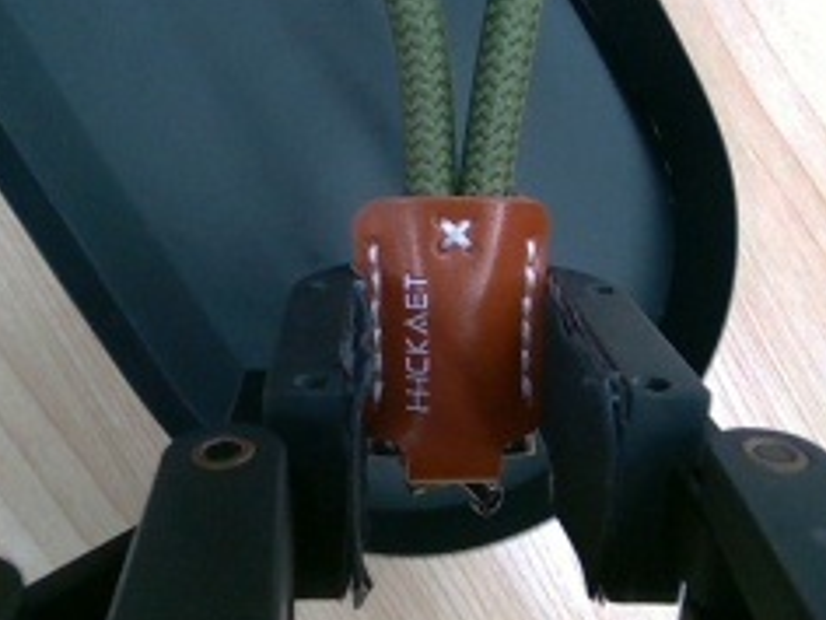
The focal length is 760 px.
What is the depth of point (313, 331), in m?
0.087
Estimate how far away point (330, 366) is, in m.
0.079
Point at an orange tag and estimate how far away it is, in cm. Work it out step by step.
Pixel: (446, 250)
Endpoints: (451, 197), (451, 481)
Apparent size = 481 - 197 = 284 px
True size ≈ 3.7 cm
Distance from the camera = focal length * true size / apparent size = 760 * 3.7 / 284 = 9.9 cm
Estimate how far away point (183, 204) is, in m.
0.201
